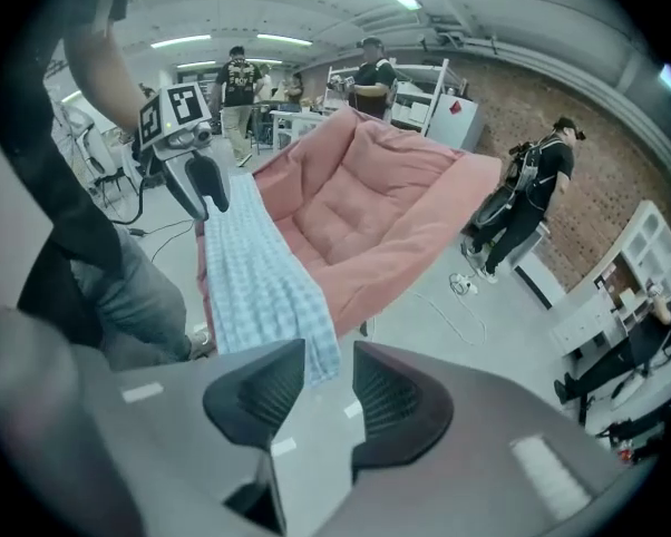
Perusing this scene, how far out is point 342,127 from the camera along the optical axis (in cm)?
51.8

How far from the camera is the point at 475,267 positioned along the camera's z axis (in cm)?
148.3

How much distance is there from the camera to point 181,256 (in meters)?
0.909

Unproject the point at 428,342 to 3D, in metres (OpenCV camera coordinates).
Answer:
(0.573, 0.463, 0.924)

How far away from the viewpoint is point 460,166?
321 millimetres

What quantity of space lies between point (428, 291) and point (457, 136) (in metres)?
1.916

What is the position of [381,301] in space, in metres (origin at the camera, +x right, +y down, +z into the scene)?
(0.082, 0.059, 0.291)

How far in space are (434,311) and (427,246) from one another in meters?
1.001

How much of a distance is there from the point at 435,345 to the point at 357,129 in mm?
1207

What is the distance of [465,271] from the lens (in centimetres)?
142.2

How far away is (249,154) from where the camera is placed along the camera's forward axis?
7.779 ft

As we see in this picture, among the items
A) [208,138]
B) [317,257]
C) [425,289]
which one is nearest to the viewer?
[208,138]

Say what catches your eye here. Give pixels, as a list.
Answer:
- cloth (255, 264)

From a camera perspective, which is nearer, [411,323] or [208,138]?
[208,138]

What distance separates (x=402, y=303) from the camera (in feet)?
3.510

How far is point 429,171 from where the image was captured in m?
0.391

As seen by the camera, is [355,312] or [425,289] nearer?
[355,312]

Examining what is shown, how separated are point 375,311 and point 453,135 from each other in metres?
2.447
